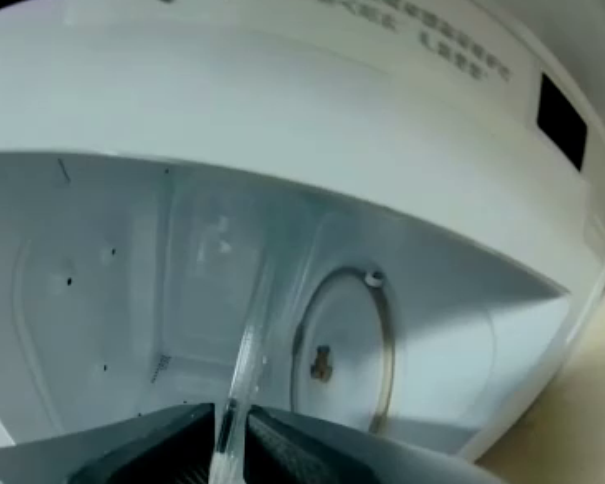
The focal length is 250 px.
Figure out whether the spot at pixel (389, 273) or the spot at pixel (376, 446) is nearer the camera.
The spot at pixel (376, 446)
For this image, is the camera closer to the spot at pixel (209, 291) or not, when compared with the spot at pixel (171, 428)?
No
What's the z-distance of the spot at pixel (410, 422) from the camera? Report lengths in meters.
0.107 metres
how far away is the spot at pixel (306, 436) from the camera in this shot
Report lengths in meters.
0.070 metres
What is the distance between the camera and the spot at pixel (371, 380)? Report lengths in meters.
0.150 metres
How far does the spot at pixel (306, 436) sit from the spot at pixel (389, 273)? Report lengths in meters.
0.115 metres
Find the real distance, not the image one, between the spot at pixel (410, 422) and the spot at pixel (171, 428). Report lengths in meters.
0.113 metres
